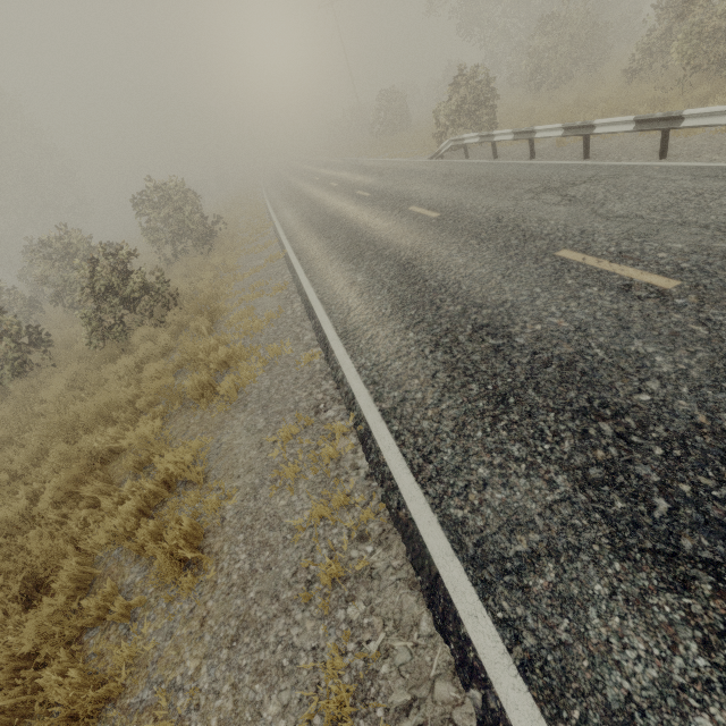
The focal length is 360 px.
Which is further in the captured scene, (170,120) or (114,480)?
(170,120)

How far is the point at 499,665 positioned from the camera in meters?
2.15

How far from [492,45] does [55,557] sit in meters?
33.9

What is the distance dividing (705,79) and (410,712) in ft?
54.5

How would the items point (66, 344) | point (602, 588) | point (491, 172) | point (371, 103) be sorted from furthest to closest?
point (371, 103) → point (66, 344) → point (491, 172) → point (602, 588)

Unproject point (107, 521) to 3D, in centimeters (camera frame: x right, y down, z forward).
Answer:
(-293, 181, 415)

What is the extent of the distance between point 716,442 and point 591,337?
1508 millimetres

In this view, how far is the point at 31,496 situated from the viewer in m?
5.62

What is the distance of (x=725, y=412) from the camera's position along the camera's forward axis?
2746 millimetres

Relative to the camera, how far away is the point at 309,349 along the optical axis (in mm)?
6312

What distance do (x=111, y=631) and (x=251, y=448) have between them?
2142mm

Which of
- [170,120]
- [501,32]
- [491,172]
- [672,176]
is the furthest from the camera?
[170,120]

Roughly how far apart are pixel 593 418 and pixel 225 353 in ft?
19.4

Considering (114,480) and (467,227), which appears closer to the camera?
(114,480)

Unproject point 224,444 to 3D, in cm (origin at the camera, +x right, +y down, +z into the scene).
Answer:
(-194, 113, 506)

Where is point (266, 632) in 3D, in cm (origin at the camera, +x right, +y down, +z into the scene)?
(-77, 215, 290)

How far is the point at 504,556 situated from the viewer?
2.57 meters

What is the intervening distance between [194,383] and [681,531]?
245 inches

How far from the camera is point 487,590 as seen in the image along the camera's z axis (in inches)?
96.8

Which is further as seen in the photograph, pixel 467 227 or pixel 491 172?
pixel 491 172

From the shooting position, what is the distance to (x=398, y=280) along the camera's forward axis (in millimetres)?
6770

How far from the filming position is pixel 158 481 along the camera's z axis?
4.76 m

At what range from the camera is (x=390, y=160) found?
783 inches
